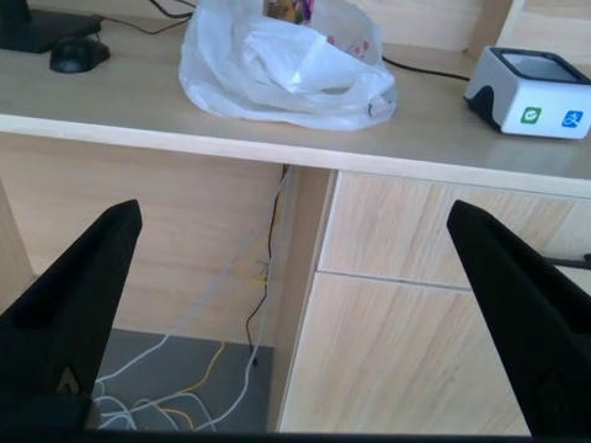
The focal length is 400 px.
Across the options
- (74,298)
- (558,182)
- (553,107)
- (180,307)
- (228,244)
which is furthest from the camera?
(180,307)

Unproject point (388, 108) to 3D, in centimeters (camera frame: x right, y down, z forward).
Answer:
(9.8, -11.9, 43.0)

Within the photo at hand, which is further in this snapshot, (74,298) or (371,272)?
(371,272)

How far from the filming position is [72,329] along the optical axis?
7.9 cm

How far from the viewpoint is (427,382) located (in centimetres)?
58.2

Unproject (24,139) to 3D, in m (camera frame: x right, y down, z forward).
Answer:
(-0.614, -0.186, 0.863)

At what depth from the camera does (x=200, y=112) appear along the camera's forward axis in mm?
400

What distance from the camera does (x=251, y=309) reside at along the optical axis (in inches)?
45.13

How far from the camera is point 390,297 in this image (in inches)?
19.25

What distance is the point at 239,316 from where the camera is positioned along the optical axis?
1.169m

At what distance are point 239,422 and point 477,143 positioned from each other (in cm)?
95.2

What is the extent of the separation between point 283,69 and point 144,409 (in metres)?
1.055

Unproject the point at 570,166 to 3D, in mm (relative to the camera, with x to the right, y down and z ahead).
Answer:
(265, -53, 402)

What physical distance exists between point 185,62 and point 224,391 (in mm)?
947

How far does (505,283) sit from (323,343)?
1.508 ft

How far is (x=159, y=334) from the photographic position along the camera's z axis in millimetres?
1218

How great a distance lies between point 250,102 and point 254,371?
0.954 metres

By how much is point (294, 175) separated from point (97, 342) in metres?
0.794

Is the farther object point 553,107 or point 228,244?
point 228,244

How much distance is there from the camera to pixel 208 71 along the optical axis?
0.406m

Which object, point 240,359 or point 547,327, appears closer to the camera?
point 547,327

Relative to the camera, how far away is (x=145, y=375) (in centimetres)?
111.8

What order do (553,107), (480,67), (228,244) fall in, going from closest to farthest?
(553,107)
(480,67)
(228,244)
